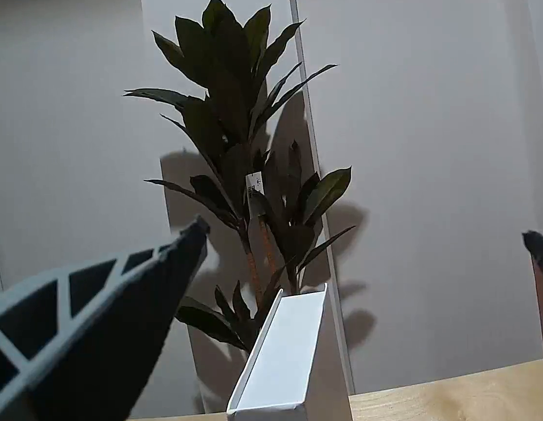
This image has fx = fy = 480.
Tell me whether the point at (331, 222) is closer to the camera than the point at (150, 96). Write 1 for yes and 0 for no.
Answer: 0
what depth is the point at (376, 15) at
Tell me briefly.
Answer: 1.60 m, roughly.
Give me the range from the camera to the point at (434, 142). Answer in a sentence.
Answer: The point at (434, 142) sits about 1.65 m away.
